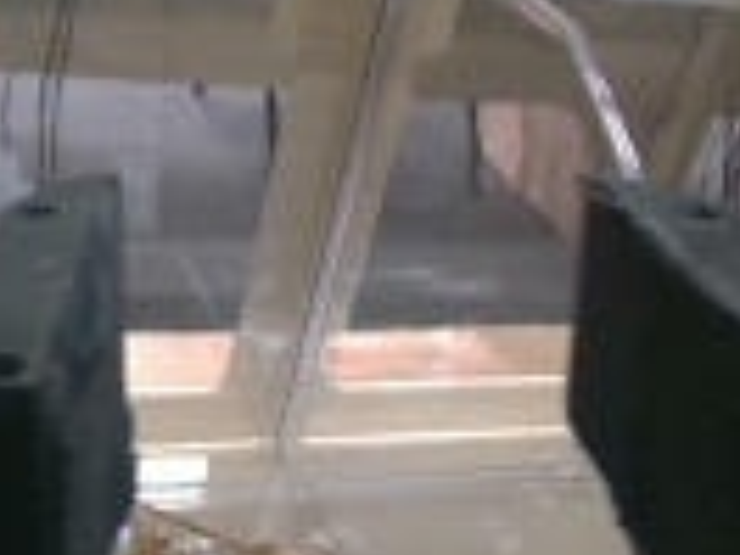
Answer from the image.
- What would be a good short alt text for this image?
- Dark gripper jaws facing a beige frame
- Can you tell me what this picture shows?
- A blurry close-up shows two dark gripper jaws at the sides, with a slanted beige post, a pale ledge and a grey surface between and behind them.
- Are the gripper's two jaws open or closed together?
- Open, with a wide gap
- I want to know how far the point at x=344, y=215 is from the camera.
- ~22.7 centimetres
